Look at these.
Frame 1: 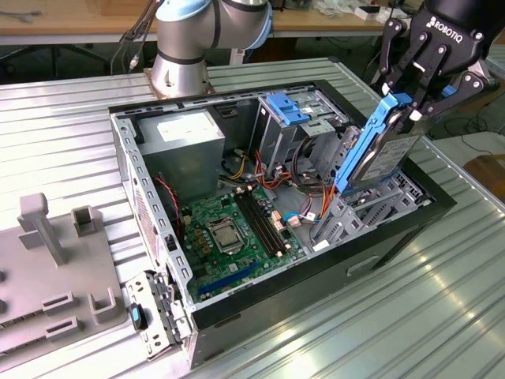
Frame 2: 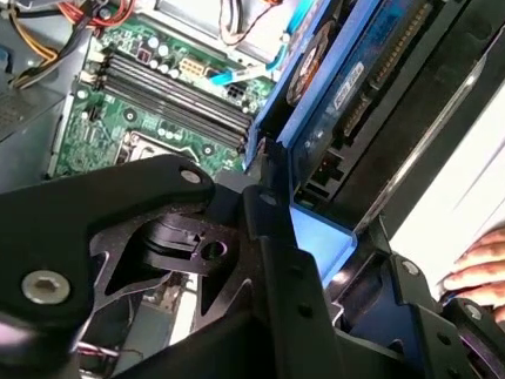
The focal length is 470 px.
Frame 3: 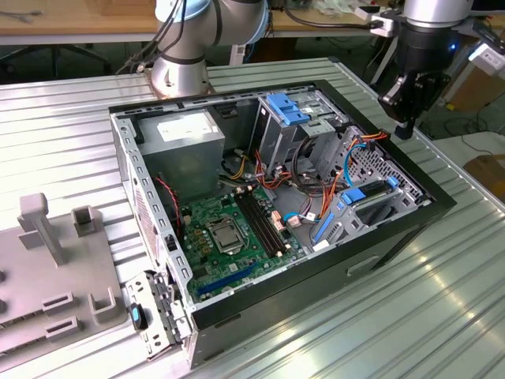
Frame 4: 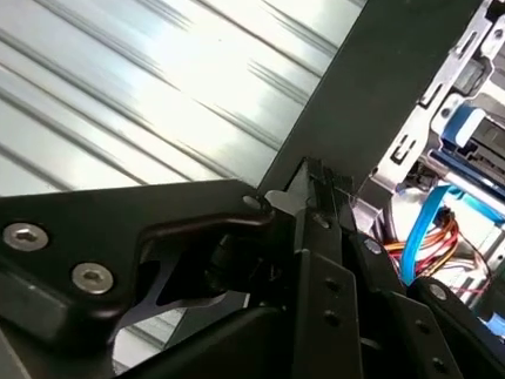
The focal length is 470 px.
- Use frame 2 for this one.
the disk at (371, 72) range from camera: 0.12 m.
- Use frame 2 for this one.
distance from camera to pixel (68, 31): 0.41 m.
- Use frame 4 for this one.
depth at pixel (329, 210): 0.13 m.
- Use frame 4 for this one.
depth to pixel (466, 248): 0.34 m.
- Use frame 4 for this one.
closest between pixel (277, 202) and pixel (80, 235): Pixel (80, 235).
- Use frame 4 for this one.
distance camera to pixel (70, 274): 0.07 m.
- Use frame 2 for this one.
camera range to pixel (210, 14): 0.40 m.
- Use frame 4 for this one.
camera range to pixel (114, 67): 0.37 m.
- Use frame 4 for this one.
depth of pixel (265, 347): 0.08 m.
